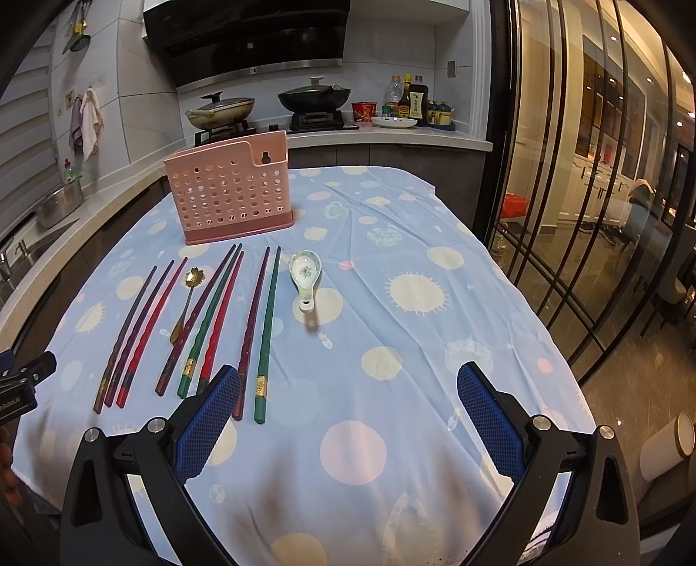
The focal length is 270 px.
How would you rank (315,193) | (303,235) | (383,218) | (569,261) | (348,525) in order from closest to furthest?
1. (348,525)
2. (303,235)
3. (383,218)
4. (315,193)
5. (569,261)

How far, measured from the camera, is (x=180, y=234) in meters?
0.406

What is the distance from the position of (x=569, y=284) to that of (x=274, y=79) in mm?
1616

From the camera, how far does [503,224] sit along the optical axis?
1064 mm

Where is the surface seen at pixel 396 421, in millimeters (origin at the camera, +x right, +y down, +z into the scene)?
(34, 94, 179)

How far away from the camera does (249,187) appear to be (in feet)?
1.147

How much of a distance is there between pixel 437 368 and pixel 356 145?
0.878m

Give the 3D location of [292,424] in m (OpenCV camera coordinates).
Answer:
(-0.042, 0.096, 0.178)

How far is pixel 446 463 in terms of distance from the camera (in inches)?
5.96

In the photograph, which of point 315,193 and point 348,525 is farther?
point 315,193

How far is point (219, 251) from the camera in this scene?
35.7 cm

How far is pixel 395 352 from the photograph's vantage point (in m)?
0.228

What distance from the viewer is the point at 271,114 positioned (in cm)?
118.0

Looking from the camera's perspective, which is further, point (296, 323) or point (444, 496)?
point (296, 323)

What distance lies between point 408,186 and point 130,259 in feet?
1.880

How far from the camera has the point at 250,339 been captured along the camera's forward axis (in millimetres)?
237

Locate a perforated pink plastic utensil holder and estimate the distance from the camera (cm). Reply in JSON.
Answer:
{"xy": [230, 191], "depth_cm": 34.2}

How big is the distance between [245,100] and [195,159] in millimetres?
908
